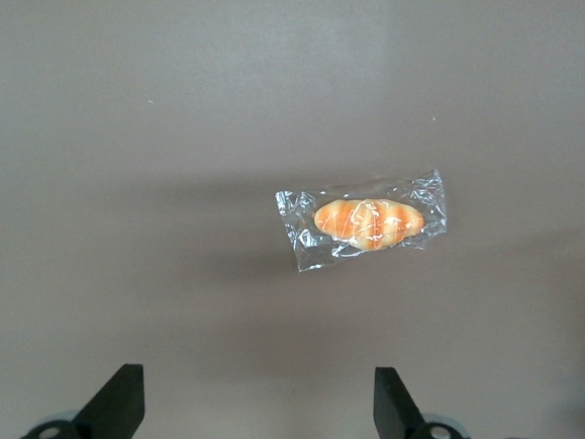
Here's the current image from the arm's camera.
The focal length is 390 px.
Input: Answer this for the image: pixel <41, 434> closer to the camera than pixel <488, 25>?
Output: Yes
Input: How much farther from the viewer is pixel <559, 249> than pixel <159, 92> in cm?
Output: 8.0
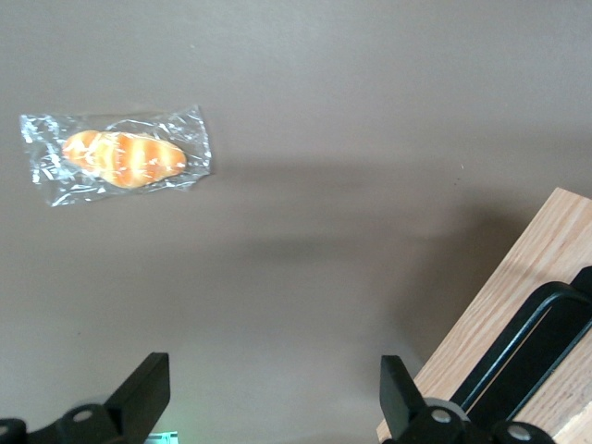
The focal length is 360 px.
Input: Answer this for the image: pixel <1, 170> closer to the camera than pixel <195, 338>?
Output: Yes
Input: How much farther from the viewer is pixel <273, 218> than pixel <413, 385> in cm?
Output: 34.0
